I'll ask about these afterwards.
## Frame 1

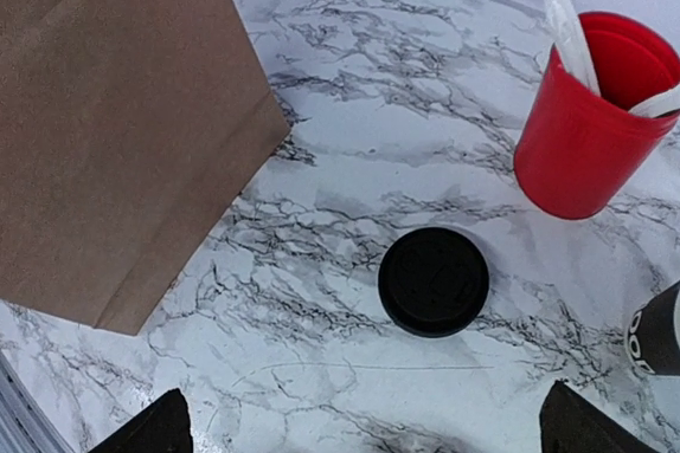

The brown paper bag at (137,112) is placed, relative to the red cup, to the left in this shot.
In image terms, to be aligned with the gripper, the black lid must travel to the left.
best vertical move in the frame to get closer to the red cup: up
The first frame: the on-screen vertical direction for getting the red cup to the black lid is down
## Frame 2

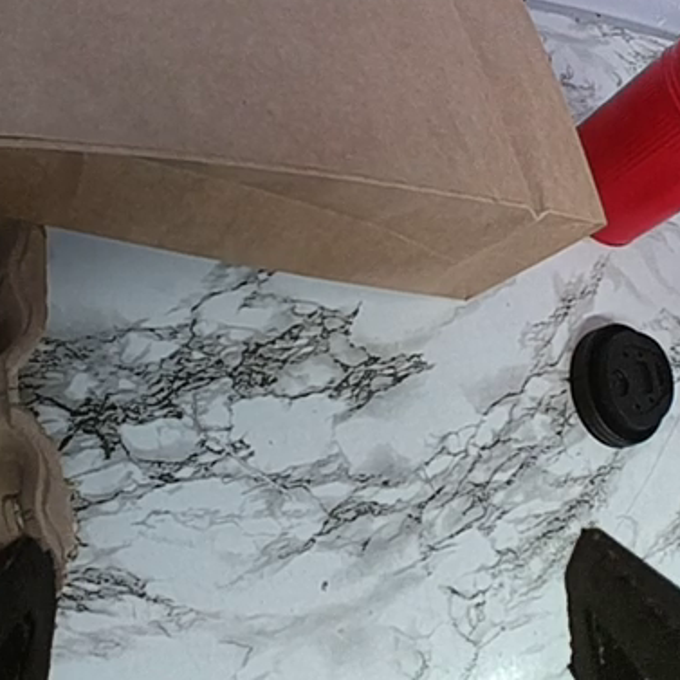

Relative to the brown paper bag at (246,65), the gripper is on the right.
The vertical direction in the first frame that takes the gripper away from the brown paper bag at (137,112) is down.
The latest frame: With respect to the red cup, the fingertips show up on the left side of the frame.
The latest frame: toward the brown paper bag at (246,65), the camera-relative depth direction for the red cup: closer
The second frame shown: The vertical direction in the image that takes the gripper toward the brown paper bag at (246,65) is up.
